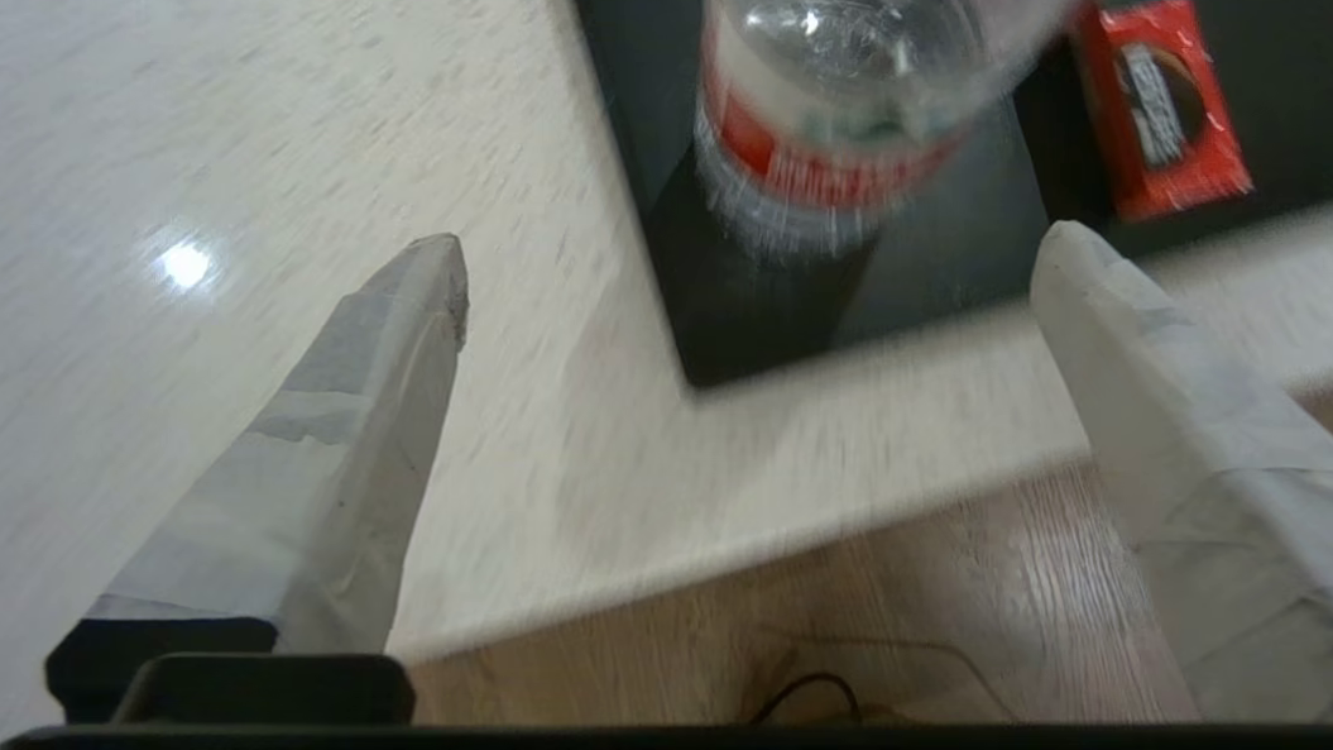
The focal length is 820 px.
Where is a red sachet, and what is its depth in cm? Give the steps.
Pixel: (1166, 141)
Opposite edges: (1134, 7), (1187, 207)
Span in the image = sqrt((1187 - 1134)**2 + (207 - 7)**2) = 207 px
Actual span ~ 6.4 cm
Depth = focal length * actual span / span in the image = 820 * 6.4 / 207 = 25.4 cm
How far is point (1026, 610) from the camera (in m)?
1.000
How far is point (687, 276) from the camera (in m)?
0.262
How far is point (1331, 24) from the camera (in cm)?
27.1
